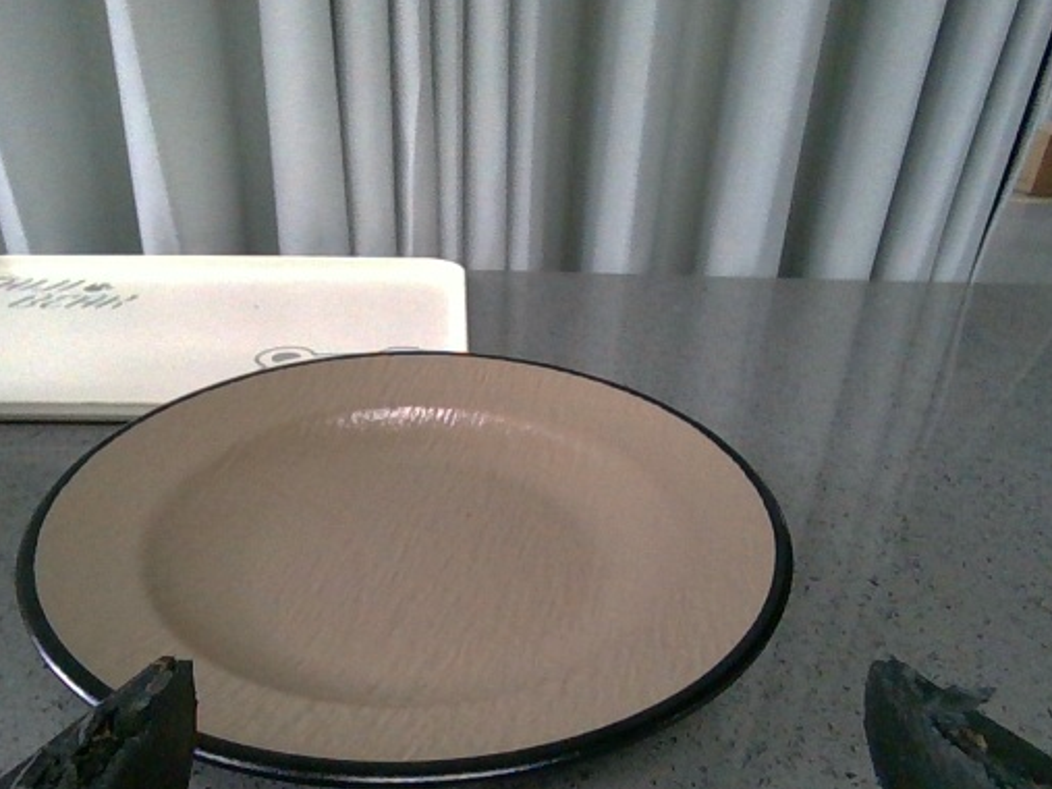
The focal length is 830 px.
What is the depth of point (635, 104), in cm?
58.7
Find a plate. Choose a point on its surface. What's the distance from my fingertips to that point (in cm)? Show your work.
Where the fingertips would meet: at (509, 683), depth ≈ 10.0 cm
Plate: at (424, 565), depth ≈ 27.8 cm
Forward = object depth − fingertip depth = 27.8 − 10.0 = 17.8 cm
Right of the fingertips ≈ -1.5 cm
Down from the fingertips ≈ 0.0 cm
Total distance = √(forward² + right² + down²) = √(17.8² + (-1.5)² + 0.0²) = 17.9 cm
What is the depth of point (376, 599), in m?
0.263
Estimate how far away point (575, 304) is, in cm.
58.2
